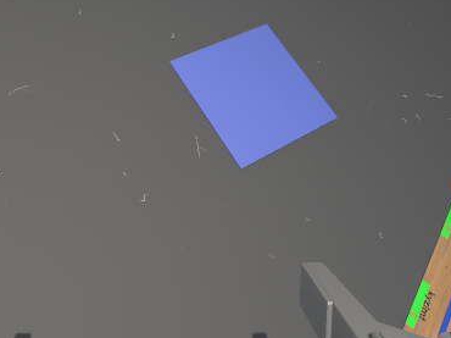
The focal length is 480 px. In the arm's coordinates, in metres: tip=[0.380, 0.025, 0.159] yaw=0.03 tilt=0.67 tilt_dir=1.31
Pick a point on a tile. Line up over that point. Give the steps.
Tile: pixel (252, 94)
Spot straight below the gripper: (89, 335)
Offset right in the image: about 0.127 m
Offset up in the image: about 0.188 m
Image right, in the arm's axes = (cos(yaw), sin(yaw)) = (cos(0.03), sin(0.03)) = (1.000, 0.030)
Image up, in the arm's axes = (-sin(yaw), cos(yaw)) = (-0.030, 1.000)
Move = offset right * image right + offset up * image up = 0.127 * (1.000, 0.030) + 0.188 * (-0.030, 1.000) = (0.121, 0.192) m
New position = tip + move = (0.380, 0.025) + (0.121, 0.192) = (0.501, 0.217) m
Distance to move = sqrt(0.121^2 + 0.192^2) = 0.227 m
Lined up before the move (within 0.02 m)? 0.227 >= 0.02, so no
